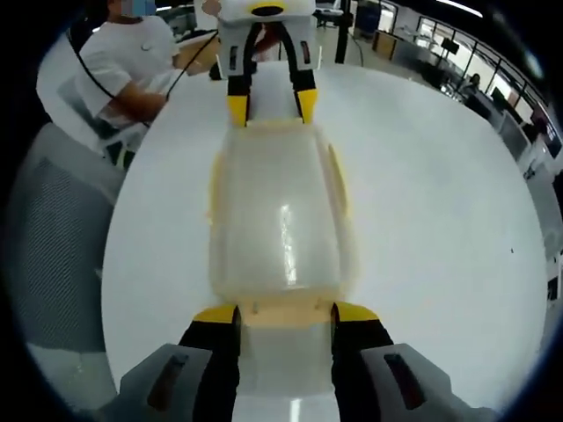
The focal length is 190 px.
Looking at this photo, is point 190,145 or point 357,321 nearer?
point 357,321

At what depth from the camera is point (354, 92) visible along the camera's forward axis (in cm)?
25.8

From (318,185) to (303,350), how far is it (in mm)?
141

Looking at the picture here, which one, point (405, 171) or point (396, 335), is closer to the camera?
point (396, 335)

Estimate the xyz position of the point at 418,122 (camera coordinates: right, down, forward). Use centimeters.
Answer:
(23.5, -16.6, 23.3)

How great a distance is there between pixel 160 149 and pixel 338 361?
280 millimetres

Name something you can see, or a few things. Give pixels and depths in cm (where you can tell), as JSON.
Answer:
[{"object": "white shirt", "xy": [132, 61]}, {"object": "container", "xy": [281, 220], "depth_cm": 15.4}]

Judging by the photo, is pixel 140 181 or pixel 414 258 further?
pixel 140 181

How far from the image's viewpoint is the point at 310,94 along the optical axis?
0.534 ft

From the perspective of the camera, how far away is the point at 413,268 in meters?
0.14

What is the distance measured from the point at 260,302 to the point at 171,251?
0.09m

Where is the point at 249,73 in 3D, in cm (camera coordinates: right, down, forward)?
(-3.7, -15.1, 15.1)

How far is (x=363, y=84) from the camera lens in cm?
28.0

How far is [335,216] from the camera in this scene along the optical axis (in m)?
0.16

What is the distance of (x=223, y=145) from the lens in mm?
194

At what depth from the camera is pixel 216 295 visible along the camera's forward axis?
0.13m

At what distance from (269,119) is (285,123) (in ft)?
0.09

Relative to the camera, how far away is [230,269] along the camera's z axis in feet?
0.44
